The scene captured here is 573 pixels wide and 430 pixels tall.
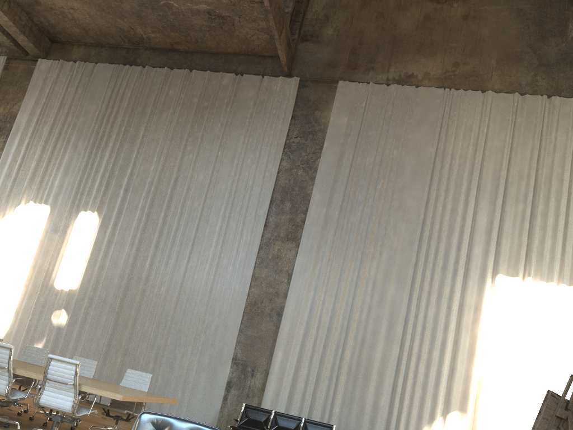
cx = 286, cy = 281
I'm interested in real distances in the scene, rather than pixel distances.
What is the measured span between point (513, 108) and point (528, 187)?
1.91 metres

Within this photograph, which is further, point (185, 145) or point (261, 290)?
point (185, 145)

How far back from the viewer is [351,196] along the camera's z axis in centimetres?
1107

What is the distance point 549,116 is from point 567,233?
2710mm

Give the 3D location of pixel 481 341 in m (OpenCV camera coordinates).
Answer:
(3.89, 1.19, 9.81)

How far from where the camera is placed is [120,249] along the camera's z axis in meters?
11.9

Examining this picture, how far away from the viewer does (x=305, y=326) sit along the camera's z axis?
10.6 m

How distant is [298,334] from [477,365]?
3626mm

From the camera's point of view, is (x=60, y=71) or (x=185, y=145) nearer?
(x=185, y=145)

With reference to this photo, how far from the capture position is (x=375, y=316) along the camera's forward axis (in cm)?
1028

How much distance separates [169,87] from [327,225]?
575 cm

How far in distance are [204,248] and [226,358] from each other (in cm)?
261

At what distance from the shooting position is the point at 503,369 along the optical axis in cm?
954

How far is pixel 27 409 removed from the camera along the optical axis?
776 cm

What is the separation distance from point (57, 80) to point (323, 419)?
11.5 meters

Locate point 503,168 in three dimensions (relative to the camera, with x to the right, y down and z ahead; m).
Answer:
(4.69, -2.43, 10.61)

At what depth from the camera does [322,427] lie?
9.17 m

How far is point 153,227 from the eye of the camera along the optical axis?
465 inches

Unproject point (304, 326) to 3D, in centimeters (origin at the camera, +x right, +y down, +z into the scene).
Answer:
(39, 96, 1057)

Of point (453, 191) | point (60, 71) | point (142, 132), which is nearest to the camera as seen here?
point (453, 191)

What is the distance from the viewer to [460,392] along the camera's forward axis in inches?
378

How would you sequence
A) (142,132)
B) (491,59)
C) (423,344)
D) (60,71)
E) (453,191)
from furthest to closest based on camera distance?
(60,71)
(142,132)
(491,59)
(453,191)
(423,344)

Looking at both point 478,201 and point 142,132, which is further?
point 142,132
